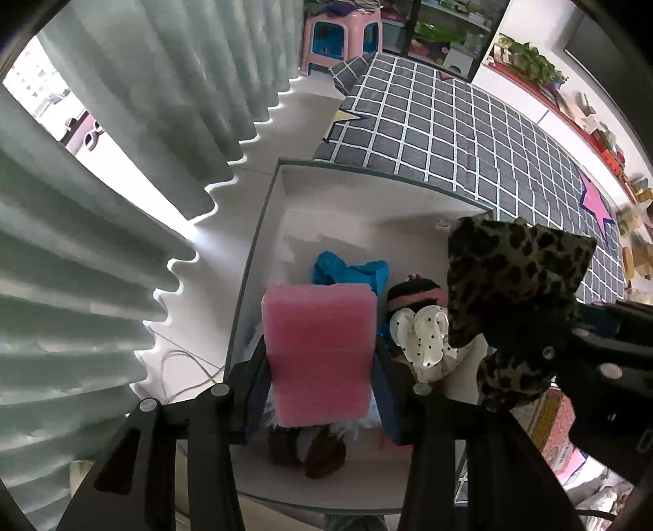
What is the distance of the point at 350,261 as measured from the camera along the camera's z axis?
0.272 m

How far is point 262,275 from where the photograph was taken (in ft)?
0.697

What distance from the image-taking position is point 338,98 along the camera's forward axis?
1.015 m

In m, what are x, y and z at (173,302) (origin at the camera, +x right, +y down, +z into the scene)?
(-0.544, 0.086, 0.813)

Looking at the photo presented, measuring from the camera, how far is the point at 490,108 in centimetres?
33.2

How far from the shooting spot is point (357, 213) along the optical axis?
0.267 meters

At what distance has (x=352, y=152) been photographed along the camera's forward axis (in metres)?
0.302

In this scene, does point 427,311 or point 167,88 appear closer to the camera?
point 427,311

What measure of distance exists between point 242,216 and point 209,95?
46.1 centimetres

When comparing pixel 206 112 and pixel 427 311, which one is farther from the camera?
pixel 206 112

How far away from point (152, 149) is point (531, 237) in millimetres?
745

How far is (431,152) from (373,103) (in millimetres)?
125

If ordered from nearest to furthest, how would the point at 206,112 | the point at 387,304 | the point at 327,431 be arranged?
the point at 327,431 → the point at 387,304 → the point at 206,112

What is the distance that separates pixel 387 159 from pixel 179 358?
882mm

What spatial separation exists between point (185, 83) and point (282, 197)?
59.1 centimetres

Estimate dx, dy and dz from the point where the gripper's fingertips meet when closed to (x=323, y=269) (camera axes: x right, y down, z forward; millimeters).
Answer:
(3, -43, 101)

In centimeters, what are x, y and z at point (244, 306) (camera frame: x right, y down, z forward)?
(-5.4, 2.0, 17.3)

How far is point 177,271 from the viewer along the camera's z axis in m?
0.836

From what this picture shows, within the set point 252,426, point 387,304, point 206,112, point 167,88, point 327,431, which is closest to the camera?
point 252,426

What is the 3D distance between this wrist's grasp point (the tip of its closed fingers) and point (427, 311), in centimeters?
10.7

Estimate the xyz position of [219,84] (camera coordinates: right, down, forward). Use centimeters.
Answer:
(-31.9, -61.8, 57.1)

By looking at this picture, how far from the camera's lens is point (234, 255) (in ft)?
2.789

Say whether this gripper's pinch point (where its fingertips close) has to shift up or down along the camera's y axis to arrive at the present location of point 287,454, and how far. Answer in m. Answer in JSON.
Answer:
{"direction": "down", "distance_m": 0.129}

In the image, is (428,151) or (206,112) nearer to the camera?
(428,151)

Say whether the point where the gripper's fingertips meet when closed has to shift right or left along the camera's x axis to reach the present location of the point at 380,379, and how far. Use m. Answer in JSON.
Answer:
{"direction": "right", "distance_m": 0.024}

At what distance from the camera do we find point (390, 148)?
0.307m
